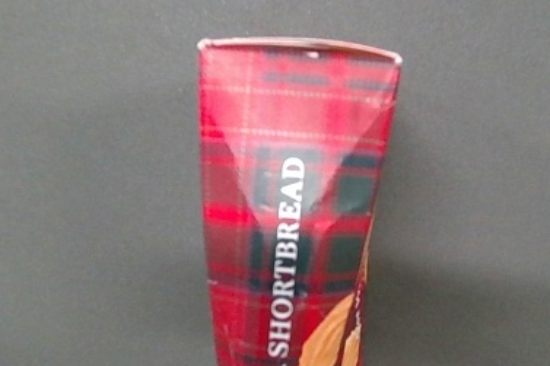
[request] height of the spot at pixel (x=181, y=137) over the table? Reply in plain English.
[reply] It's 0.0 cm up.
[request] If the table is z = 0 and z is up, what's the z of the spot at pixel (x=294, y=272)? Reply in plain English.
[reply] It's 10.9 cm up.
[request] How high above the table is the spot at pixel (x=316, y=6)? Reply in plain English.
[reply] It's 0.0 cm up.
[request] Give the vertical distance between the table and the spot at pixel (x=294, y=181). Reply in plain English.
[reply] Its height is 10.8 cm.
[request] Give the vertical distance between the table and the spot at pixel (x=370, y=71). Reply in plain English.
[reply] It's 10.2 cm up.
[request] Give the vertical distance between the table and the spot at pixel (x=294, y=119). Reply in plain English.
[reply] It's 10.6 cm up.
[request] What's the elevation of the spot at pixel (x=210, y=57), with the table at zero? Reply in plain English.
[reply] It's 10.2 cm up.
